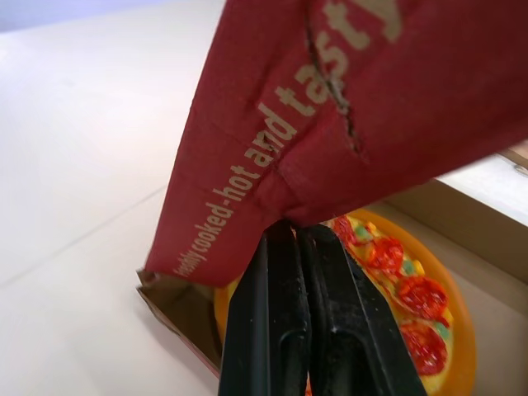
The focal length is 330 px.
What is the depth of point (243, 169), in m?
0.09
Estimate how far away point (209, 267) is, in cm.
15.4
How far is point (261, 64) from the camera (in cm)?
6.4
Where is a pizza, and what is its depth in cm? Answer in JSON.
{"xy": [417, 299], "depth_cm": 21.3}
